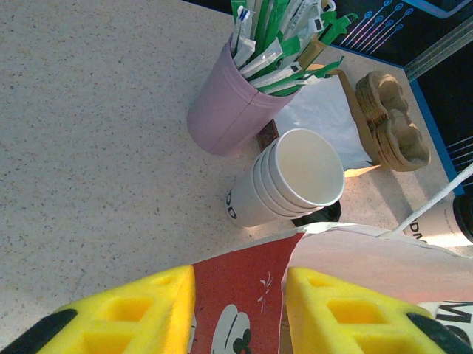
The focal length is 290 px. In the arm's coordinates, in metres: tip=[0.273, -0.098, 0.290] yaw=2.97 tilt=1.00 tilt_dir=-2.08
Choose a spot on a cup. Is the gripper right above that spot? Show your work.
Cup: at (306, 169)
Where the gripper would land: (129, 302)
Error right in the picture ≈ 0.158 m
Error up in the picture ≈ 0.143 m
Picture right, in the arm's axes = (cos(yaw), sin(yaw)) = (cos(2.97), sin(2.97)) = (-0.985, 0.171)
Picture up, in the arm's axes = (-sin(yaw), cos(yaw)) = (-0.171, -0.985)
Move = error right * picture right + error up * picture up = 0.158 * (-0.985, 0.171) + 0.143 * (-0.171, -0.985) = (-0.180, -0.114) m
Target = tip + move = (0.273, -0.098) + (-0.180, -0.114) = (0.093, -0.212) m
Length of the move = sqrt((-0.180)^2 + (-0.114)^2) = 0.213 m
Lined up (within 0.02 m)? 0.213 >= 0.02, so no
